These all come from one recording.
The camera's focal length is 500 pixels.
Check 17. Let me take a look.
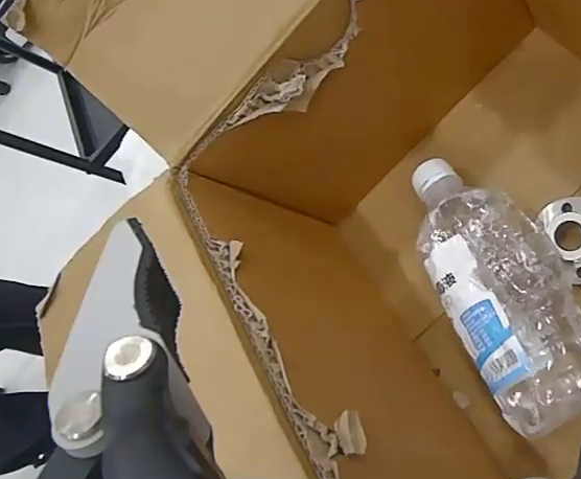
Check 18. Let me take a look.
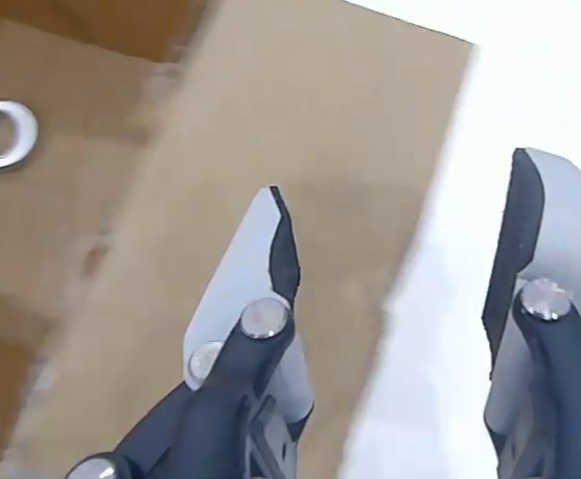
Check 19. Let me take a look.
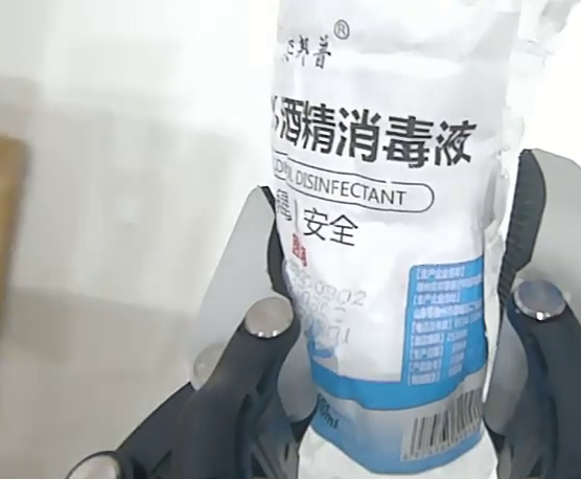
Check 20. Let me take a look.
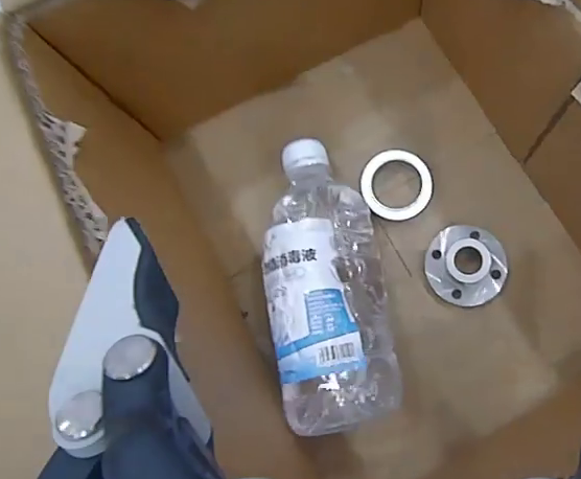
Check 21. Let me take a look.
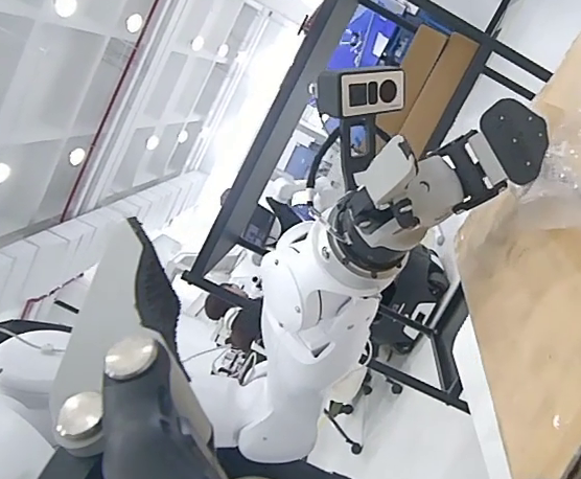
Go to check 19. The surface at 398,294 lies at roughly 9cm from the camera.
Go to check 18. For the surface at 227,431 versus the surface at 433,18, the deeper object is the surface at 433,18.
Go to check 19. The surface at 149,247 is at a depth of 31cm.
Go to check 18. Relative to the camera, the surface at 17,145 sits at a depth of 41cm.
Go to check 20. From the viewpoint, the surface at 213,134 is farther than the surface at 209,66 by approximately 6cm.
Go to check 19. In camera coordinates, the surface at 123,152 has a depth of 31cm.
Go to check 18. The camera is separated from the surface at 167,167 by 22cm.
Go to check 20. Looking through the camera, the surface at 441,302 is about 34cm away.
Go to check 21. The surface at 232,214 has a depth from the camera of 111cm.
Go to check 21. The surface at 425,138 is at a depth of 99cm.
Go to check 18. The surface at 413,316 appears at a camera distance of 36cm.
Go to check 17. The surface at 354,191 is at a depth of 40cm.
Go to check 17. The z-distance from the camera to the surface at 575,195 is 30cm.
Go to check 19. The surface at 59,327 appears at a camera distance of 32cm.
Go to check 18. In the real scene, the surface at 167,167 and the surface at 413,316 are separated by 21cm, point to point.
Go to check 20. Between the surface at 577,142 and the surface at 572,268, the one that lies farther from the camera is the surface at 572,268.
